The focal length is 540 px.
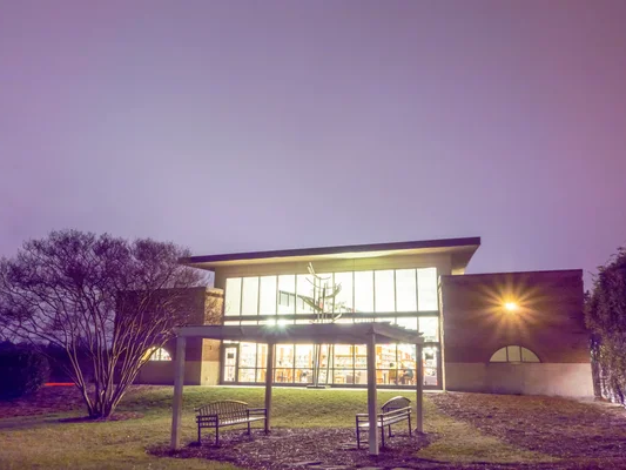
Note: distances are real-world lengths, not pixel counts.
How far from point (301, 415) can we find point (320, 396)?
10.8ft

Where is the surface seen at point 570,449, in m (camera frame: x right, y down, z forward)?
(4.78, 3.99, 9.98)

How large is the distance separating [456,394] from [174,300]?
466 inches

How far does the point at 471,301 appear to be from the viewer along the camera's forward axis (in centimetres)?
2454

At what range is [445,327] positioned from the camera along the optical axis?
80.9ft

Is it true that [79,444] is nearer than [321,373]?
Yes

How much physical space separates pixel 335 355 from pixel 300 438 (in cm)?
1527

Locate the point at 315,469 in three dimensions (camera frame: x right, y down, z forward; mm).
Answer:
(39, 3863, 8882)

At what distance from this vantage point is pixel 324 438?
1236 centimetres

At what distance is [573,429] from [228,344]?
20.0 m

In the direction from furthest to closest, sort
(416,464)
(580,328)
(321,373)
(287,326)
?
1. (321,373)
2. (580,328)
3. (287,326)
4. (416,464)

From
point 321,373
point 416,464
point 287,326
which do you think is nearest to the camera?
point 416,464

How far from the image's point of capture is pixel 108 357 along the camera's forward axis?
18694 millimetres

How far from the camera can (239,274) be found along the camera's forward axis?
30.7 metres

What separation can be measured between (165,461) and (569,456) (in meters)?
7.15

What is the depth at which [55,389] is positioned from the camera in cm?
2534

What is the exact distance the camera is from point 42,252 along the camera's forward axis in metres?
17.9

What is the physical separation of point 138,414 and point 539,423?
13244 millimetres

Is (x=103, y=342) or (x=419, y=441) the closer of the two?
(x=419, y=441)

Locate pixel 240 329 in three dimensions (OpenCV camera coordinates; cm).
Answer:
(-158, 206, 1173)

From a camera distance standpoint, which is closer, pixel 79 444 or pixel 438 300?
pixel 79 444

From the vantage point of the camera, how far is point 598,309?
607 inches

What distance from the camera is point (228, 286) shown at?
30.9 meters
